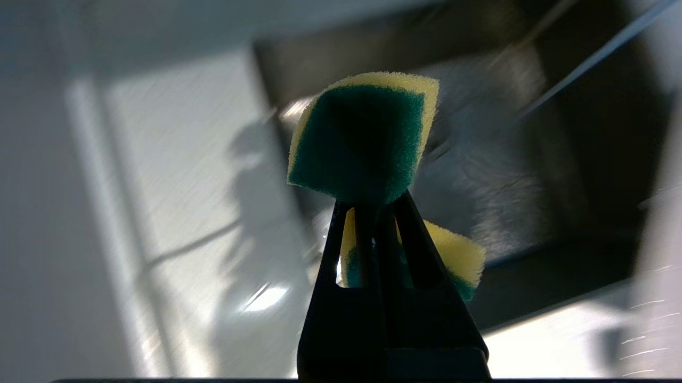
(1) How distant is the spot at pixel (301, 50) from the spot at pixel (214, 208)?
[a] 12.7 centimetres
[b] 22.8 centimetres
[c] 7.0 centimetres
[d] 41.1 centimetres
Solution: b
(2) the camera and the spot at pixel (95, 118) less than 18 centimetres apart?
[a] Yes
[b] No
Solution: b
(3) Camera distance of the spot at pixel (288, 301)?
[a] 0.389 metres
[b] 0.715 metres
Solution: a
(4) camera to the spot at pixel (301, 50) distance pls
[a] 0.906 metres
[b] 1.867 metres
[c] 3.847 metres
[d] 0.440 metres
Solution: d
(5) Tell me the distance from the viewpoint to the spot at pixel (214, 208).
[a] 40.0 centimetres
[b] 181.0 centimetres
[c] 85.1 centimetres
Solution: a
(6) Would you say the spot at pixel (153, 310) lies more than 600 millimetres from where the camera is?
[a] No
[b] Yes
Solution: a
